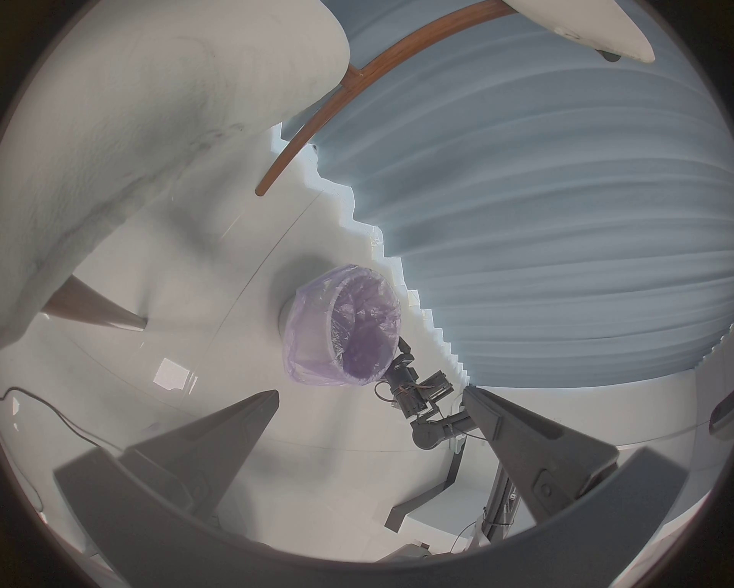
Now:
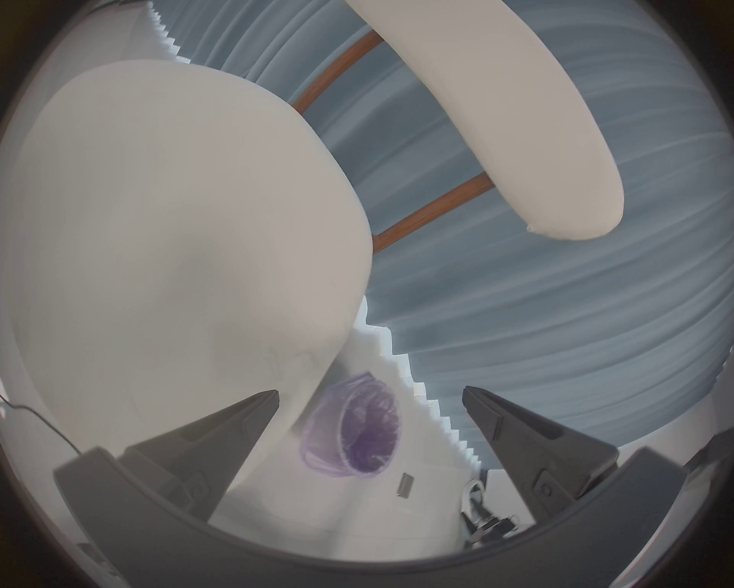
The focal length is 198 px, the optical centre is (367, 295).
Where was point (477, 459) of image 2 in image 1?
[466, 373]
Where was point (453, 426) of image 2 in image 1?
[446, 339]
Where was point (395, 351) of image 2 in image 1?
[387, 254]
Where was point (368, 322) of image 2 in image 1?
[356, 217]
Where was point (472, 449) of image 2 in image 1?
[462, 364]
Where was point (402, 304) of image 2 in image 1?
[395, 192]
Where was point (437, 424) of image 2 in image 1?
[431, 335]
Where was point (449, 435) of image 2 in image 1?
[441, 348]
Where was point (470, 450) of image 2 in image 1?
[460, 365]
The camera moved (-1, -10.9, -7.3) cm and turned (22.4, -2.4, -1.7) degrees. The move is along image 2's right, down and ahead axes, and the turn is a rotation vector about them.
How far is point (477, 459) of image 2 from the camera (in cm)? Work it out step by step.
Same point in image 1: (466, 373)
Lens distortion: too large to triangulate
Depth ≈ 135.3 cm
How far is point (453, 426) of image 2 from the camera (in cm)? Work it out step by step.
Same point in image 1: (446, 339)
Lens distortion: too large to triangulate
Depth ≈ 112.4 cm
